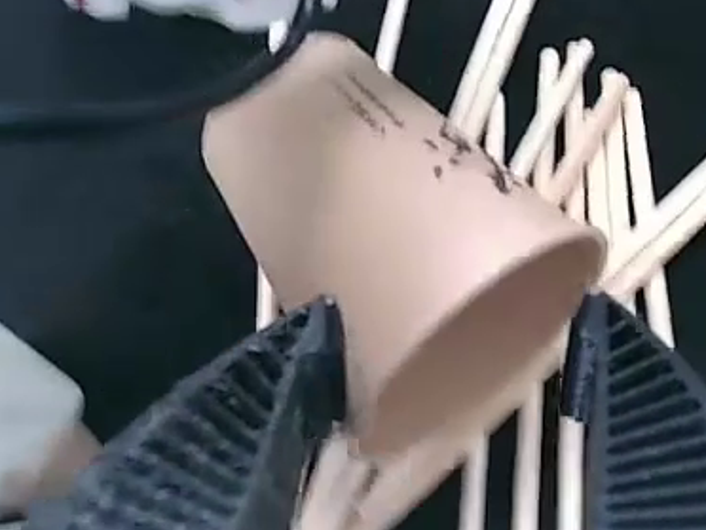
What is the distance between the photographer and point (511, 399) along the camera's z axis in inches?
9.23

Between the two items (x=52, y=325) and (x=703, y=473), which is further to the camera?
(x=52, y=325)

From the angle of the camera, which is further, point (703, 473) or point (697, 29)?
point (697, 29)

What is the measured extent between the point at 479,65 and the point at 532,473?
0.118m

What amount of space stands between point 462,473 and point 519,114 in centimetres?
10.5

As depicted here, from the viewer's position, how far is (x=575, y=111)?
0.809 feet

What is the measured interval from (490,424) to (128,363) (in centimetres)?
10.5

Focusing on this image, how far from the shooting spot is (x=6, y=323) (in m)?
0.263

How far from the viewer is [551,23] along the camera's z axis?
25.7 centimetres

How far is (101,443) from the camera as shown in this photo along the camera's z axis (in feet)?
0.824

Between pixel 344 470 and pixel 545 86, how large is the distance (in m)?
0.125

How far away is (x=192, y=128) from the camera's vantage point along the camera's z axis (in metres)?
0.269

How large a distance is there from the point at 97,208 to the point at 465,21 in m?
0.127

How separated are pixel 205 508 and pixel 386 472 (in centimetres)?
14.4

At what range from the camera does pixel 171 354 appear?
254mm

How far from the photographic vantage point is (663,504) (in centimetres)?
9.3

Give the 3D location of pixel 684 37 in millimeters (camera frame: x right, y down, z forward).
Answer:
(98, -67, 248)

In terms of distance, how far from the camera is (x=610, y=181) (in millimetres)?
242

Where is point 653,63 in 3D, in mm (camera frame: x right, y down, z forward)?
(89, -59, 248)

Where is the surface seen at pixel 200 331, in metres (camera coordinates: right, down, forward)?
(-0.044, 0.019, 0.254)

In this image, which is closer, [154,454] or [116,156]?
[154,454]
